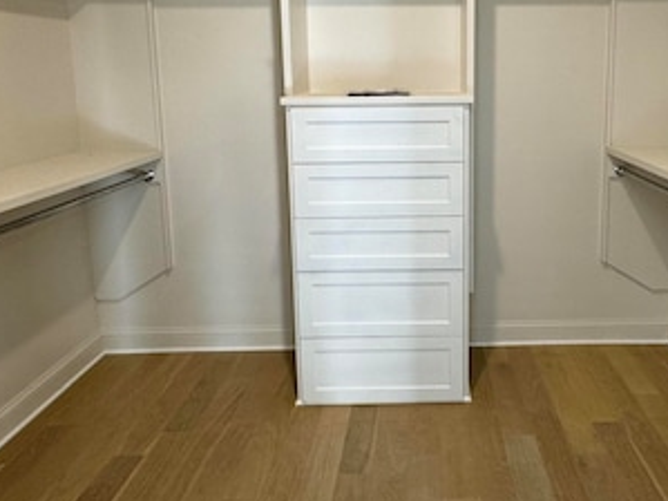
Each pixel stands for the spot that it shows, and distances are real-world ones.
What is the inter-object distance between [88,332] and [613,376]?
2.24 metres

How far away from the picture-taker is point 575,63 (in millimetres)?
2225

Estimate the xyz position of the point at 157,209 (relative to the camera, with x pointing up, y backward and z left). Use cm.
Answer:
(21, -268, 74)

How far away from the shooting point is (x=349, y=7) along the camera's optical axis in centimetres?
228

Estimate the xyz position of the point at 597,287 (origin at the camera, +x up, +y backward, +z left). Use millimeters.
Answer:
(-159, -2502, -1205)

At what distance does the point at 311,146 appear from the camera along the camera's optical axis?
2.04 metres

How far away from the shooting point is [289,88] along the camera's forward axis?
6.75 feet

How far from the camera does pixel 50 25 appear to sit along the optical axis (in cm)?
239

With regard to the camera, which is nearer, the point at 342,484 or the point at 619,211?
the point at 342,484

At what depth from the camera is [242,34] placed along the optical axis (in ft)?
7.89

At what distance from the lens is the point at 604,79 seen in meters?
2.22

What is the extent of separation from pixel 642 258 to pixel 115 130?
7.79 ft

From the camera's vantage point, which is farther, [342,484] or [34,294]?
[34,294]

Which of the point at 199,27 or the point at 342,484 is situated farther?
the point at 199,27

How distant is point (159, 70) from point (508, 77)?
148 centimetres

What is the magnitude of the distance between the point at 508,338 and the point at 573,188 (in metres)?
0.75

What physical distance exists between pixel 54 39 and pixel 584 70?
85.6 inches

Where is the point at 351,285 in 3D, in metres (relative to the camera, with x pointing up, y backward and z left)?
(-0.11, -2.18, -0.09)

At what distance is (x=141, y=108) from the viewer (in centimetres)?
256

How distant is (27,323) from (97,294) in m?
0.41

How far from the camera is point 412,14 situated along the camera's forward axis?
225 centimetres
